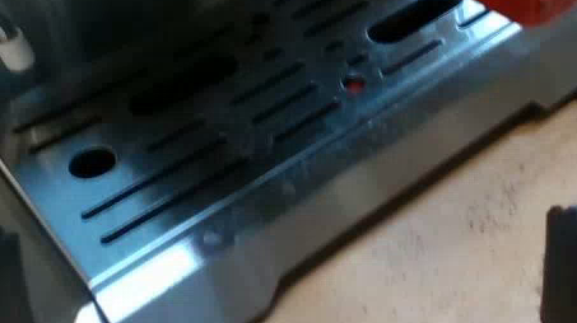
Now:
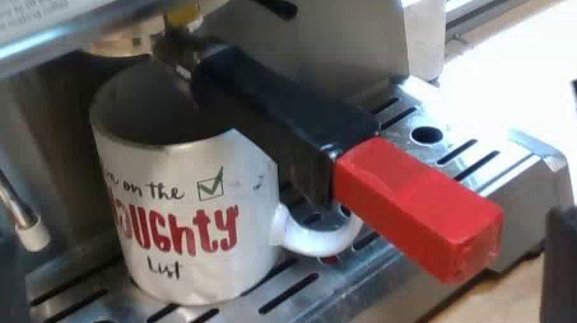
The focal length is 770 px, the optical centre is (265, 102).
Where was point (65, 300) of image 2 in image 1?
[54, 127]
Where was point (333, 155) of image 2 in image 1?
out of view
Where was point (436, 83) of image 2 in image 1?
out of view
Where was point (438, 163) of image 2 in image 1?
out of view
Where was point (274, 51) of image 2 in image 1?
out of view
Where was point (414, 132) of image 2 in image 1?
out of view
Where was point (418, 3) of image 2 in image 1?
out of view
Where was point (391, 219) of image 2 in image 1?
out of view
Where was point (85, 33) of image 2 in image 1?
out of view
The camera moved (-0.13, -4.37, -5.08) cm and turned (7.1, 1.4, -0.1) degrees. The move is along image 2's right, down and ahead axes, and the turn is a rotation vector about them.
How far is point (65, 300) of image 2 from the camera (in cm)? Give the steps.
Same point in image 1: (54, 127)
Lens distortion: small
Without the rotation = (54, 127) rotated by (-7.1, -1.4, 0.1) degrees = (31, 224)
Disparity in y = 224 − 300 = -76 px
Pixels from centre = 224 − 102 = 122 px
Depth = (focal length × move down − pixels from centre × move ahead) ÷ disparity = (770 × (-4.37) − 122 × (-5.08)) ÷ (-76) = (-3364.9 − (-619.76)) ÷ (-76) = -2745.14 ÷ (-76) = 36.1 cm
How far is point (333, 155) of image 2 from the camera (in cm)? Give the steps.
Same point in image 1: out of view, so can't triangulate
Depth by eye ≈ 22.2 cm
